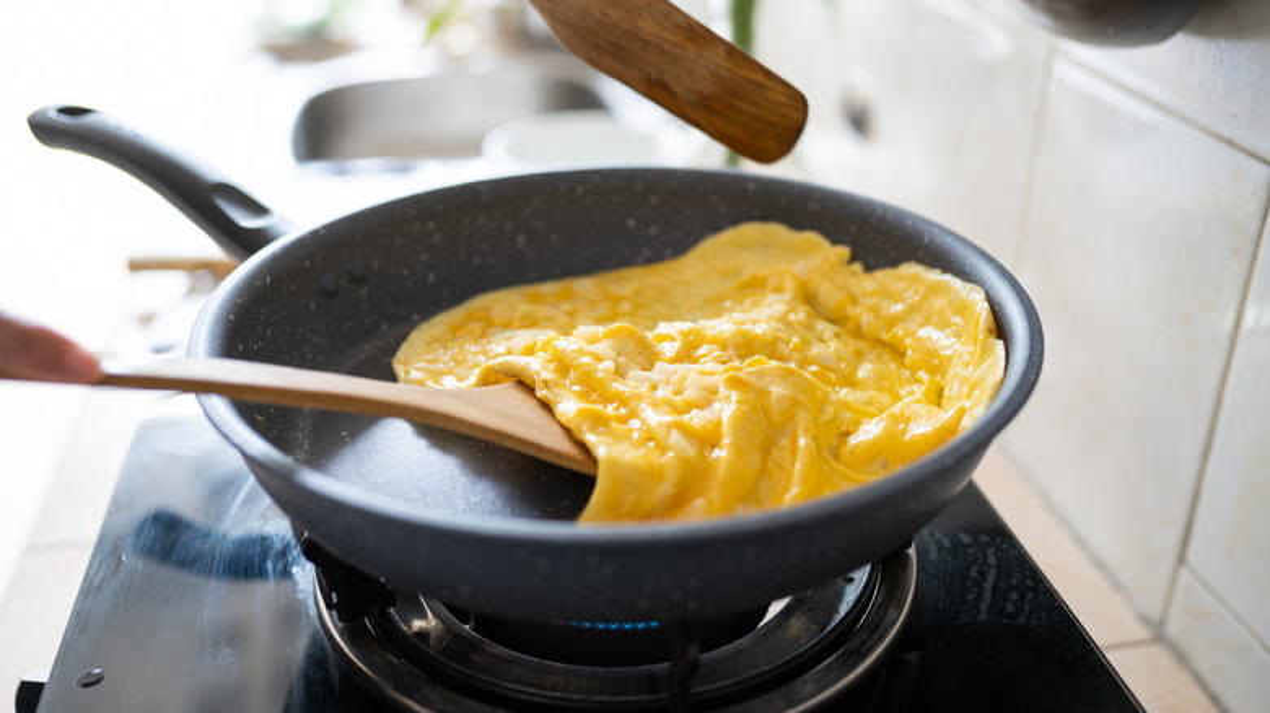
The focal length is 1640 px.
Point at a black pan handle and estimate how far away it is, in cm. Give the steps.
Location: (166, 174)
Endpoints: (43, 109), (280, 236)
Size in the image = sqrt((280 - 43)^2 + (236 - 109)^2) = 269 px
Physical size ≈ 10.4 cm
Depth = focal length * physical size / size in the image = 1640 * 10.4 / 269 = 63.4 cm
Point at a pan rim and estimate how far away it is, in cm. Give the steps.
Location: (652, 533)
Endpoints: (215, 422), (1036, 376)
Size in the image = sqrt((1036 - 215)^2 + (422 - 376)^2) = 822 px
Physical size ≈ 23.7 cm
Depth = focal length * physical size / size in the image = 1640 * 23.7 / 822 = 47.3 cm
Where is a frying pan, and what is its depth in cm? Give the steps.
Location: (494, 489)
Endpoints: (30, 122), (974, 464)
Size in the image = sqrt((974 - 30)^2 + (464 - 122)^2) = 1004 px
Physical size ≈ 37.3 cm
Depth = focal length * physical size / size in the image = 1640 * 37.3 / 1004 = 60.9 cm
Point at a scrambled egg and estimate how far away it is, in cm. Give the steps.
Location: (730, 370)
Endpoints: (398, 370), (1003, 365)
Size in the image = sqrt((1003 - 398)^2 + (370 - 365)^2) = 605 px
Physical size ≈ 22.0 cm
Depth = focal length * physical size / size in the image = 1640 * 22.0 / 605 = 59.6 cm
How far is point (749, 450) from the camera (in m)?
0.54
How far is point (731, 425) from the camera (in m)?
0.54
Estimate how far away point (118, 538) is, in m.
0.61
